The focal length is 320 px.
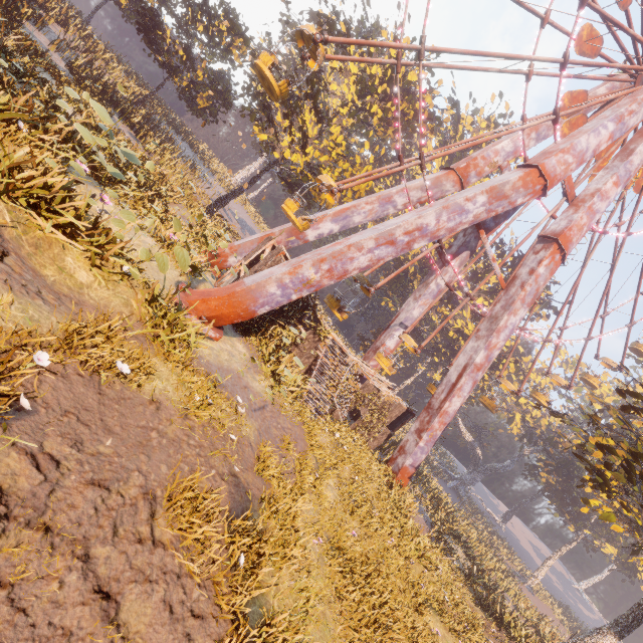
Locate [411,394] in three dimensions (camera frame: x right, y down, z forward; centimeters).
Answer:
(2110, 1709, 7544)

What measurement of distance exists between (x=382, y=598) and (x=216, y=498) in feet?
22.5

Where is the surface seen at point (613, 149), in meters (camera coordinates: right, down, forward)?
(16.62, -9.81, 18.31)

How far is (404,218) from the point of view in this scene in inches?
537

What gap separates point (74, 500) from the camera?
3799mm

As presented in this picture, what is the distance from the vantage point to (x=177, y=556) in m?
4.43

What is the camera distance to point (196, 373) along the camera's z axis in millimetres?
7574

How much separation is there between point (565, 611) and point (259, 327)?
66.3 m

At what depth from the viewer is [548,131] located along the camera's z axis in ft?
65.1

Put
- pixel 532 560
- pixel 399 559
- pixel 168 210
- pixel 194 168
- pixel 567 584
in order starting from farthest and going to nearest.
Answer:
pixel 567 584 > pixel 532 560 > pixel 194 168 > pixel 168 210 > pixel 399 559

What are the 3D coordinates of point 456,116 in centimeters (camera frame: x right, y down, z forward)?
(1781, -2708, 4238)

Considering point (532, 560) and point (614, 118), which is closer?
point (614, 118)

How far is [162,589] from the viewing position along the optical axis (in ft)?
13.1

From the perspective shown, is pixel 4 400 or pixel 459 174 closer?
pixel 4 400

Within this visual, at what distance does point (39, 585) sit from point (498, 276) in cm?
1978

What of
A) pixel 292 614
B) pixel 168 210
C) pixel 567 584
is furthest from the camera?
pixel 567 584

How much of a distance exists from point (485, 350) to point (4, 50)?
81.5 ft

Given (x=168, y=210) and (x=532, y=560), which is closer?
(x=168, y=210)

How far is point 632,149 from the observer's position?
669 inches

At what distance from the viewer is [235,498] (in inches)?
250

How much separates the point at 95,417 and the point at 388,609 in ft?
29.4

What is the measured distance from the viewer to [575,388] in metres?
55.9

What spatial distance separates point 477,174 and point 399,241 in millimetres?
11251
